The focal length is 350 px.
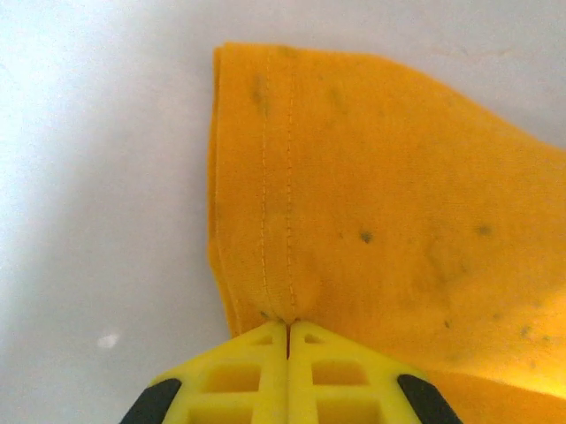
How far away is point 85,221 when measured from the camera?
0.345ft

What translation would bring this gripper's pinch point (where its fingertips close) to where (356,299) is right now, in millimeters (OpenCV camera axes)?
(21, -7, 15)

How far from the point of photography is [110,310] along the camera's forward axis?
0.11 m

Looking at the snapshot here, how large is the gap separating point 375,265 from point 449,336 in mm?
34

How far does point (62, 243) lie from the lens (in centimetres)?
10.5

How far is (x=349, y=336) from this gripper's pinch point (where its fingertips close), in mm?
25

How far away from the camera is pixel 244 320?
0.10 m

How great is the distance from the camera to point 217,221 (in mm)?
106

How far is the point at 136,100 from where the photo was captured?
0.343 ft

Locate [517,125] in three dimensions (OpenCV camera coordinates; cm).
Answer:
(8.2, -3.0, 12.1)

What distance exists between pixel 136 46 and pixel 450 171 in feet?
0.35

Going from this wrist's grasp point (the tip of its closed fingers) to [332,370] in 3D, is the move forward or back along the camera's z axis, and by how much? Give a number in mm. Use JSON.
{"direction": "back", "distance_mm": 21}

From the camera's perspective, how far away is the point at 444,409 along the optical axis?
2.12 inches

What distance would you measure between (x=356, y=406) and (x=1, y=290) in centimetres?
10.8

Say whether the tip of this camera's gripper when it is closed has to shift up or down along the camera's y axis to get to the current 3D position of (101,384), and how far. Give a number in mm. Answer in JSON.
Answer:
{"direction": "down", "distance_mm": 20}

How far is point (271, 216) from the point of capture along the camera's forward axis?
10.6cm

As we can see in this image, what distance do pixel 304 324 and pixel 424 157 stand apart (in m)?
0.07

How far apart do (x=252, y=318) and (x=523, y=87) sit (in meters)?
0.12

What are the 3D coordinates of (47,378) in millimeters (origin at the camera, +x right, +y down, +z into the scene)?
(-74, 52, 107)

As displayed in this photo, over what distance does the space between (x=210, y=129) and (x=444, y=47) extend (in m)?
0.08

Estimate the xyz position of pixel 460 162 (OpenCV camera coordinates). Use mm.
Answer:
(58, -16, 113)

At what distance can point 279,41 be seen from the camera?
10.9 cm
